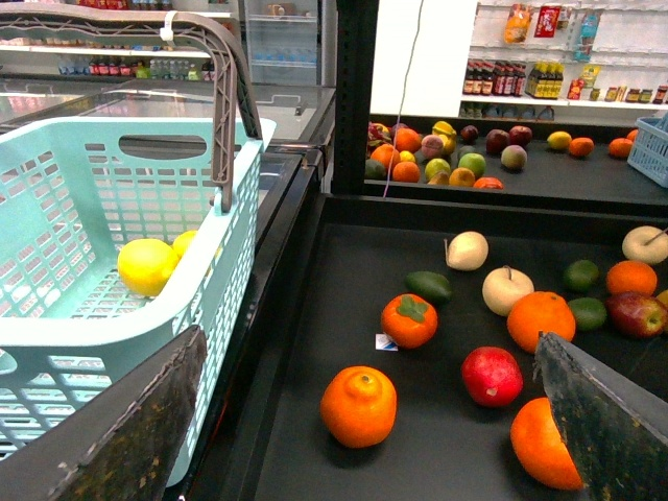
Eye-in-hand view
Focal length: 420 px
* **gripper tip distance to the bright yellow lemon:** 41.6 centimetres.
